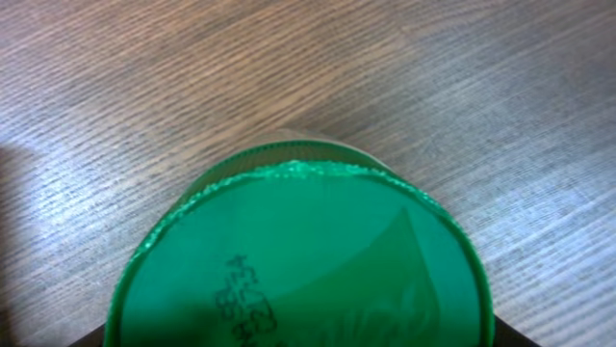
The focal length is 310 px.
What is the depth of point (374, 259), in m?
0.06
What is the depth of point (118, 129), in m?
0.15
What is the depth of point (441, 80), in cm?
15.9
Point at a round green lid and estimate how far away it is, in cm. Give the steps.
Location: (302, 253)
Endpoints: (138, 248), (472, 248)
Span in pixels = 472 - 138 = 334 px
Physical span: about 6.8 cm
Distance = focal length * physical span / span in pixels = 310 * 6.8 / 334 = 6.3 cm
